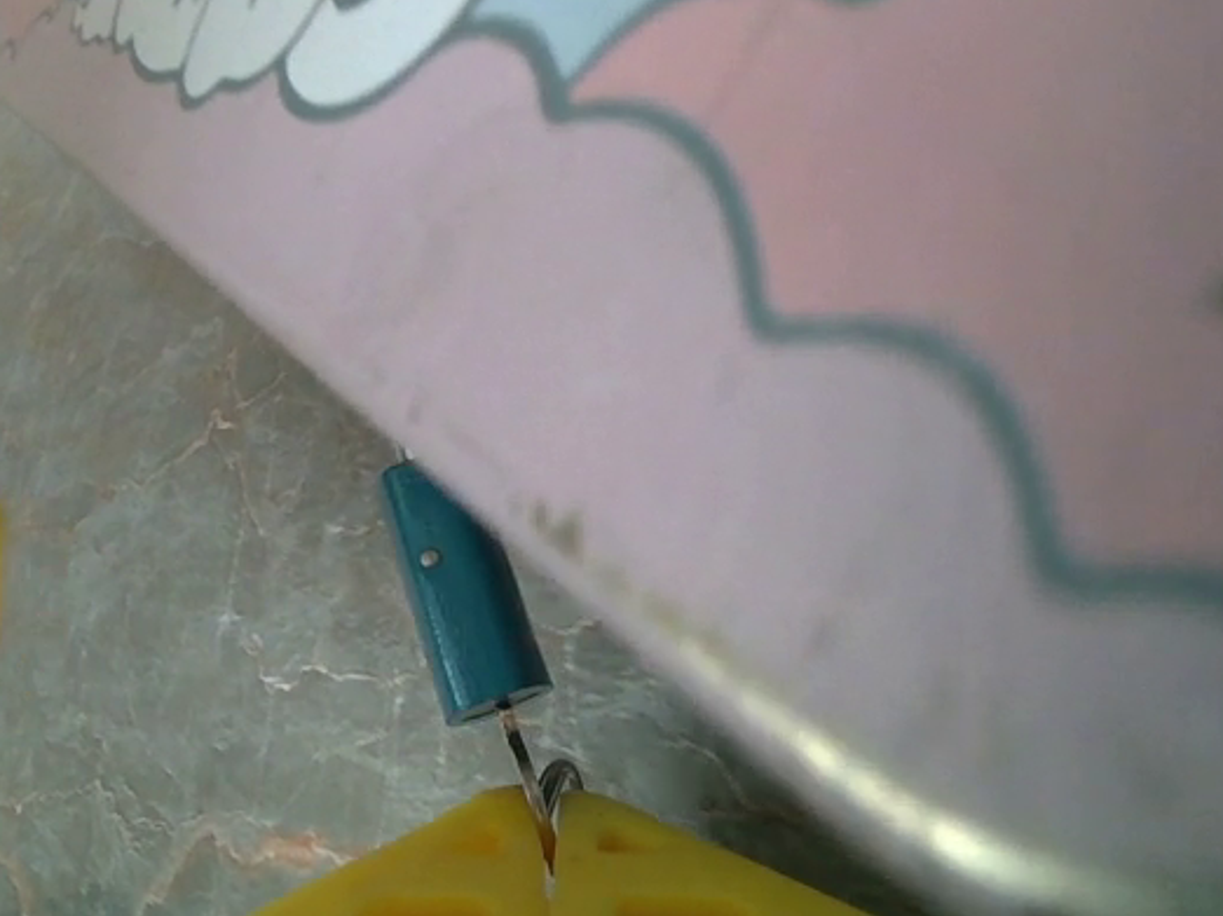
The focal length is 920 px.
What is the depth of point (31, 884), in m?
0.23
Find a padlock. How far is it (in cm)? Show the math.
Pixel: (462, 598)
Edge pixels: (430, 661), (530, 628)
Apparent size = sqrt((530 - 430)^2 + (661 - 628)^2) = 105 px
Physical size ≈ 1.0 cm
Depth = focal length * physical size / apparent size = 920 * 1.0 / 105 = 8.8 cm
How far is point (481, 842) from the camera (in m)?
0.08
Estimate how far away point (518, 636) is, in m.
0.09
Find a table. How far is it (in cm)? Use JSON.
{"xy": [148, 718], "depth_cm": 20.6}
